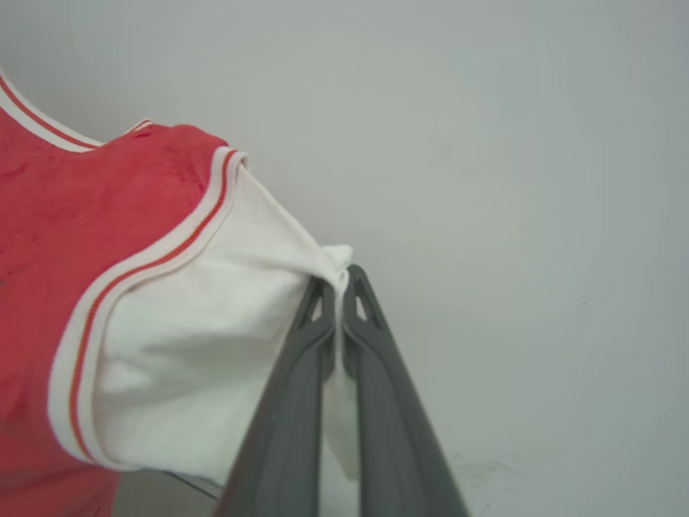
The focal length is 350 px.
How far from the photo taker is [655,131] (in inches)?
10.87

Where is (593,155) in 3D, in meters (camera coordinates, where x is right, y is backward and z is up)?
(0.208, -0.290, 0.086)

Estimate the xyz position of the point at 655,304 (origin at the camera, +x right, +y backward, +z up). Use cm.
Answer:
(31.4, -34.9, -4.7)

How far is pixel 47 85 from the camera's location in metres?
0.34

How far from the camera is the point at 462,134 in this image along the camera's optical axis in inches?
11.98

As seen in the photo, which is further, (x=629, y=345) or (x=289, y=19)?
(x=629, y=345)

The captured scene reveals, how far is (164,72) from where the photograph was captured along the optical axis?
0.32m

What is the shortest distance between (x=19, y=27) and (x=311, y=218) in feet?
1.14

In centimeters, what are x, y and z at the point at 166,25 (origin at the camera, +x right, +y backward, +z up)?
(-16.2, -30.7, 21.4)

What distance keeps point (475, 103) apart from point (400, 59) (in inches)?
2.85

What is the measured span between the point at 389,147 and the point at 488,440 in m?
0.39

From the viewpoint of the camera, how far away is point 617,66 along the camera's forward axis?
266mm

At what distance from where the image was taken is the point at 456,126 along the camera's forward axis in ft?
0.99

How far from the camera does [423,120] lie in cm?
30.5

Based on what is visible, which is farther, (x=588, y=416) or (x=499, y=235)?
(x=588, y=416)

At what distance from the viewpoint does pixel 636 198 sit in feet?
0.98

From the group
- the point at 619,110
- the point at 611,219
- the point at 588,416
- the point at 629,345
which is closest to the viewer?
the point at 619,110

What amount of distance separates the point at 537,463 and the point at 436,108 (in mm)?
450

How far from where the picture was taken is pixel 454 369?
440mm

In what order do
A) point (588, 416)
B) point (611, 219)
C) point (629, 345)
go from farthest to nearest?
1. point (588, 416)
2. point (629, 345)
3. point (611, 219)

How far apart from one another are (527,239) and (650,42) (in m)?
0.18

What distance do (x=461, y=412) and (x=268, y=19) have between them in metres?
0.49
